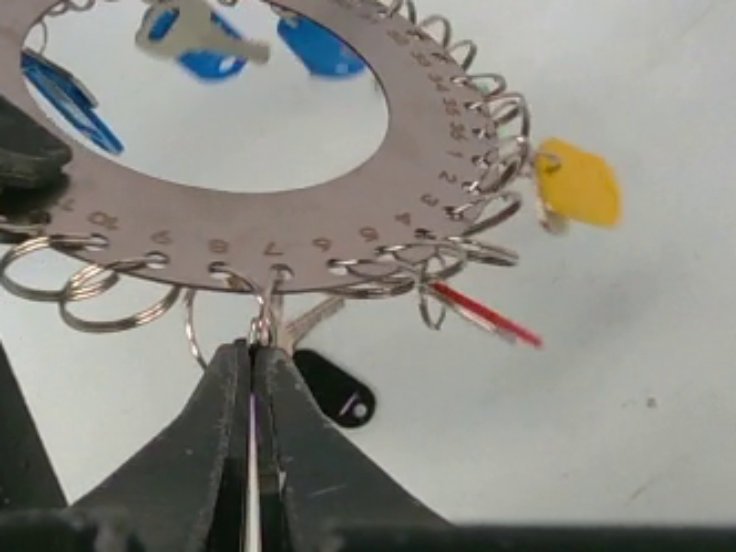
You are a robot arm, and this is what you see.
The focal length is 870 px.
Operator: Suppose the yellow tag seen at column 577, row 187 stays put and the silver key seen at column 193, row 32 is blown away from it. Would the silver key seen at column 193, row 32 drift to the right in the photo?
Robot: No
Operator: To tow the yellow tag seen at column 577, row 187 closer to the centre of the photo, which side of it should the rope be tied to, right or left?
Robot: Left
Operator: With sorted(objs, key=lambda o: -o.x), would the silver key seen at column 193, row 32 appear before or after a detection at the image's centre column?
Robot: After
